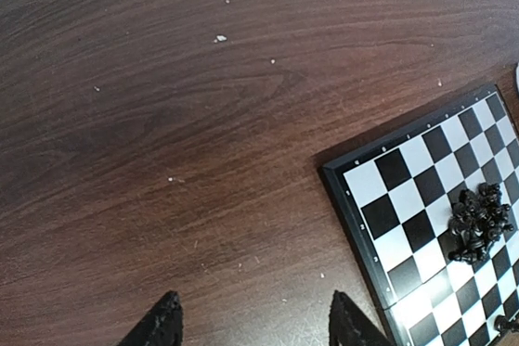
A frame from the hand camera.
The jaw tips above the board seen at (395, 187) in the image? no
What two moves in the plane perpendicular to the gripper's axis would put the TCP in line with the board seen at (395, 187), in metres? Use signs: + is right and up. 0.124, -0.054
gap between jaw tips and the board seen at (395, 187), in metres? 0.209
